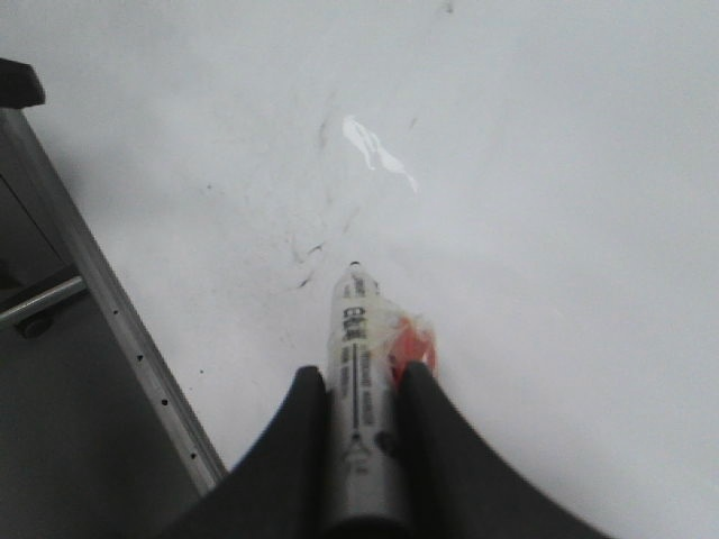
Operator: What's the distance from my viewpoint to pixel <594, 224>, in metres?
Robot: 0.180 metres or so.
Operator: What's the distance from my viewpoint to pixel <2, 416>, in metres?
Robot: 1.200 metres or so.
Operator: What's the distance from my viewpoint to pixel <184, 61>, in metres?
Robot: 0.294 metres or so.
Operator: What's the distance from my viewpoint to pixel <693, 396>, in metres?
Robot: 0.163 metres or so.
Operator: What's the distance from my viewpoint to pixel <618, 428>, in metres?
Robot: 0.173 metres or so.
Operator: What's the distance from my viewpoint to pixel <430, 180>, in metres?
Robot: 0.213 metres or so.
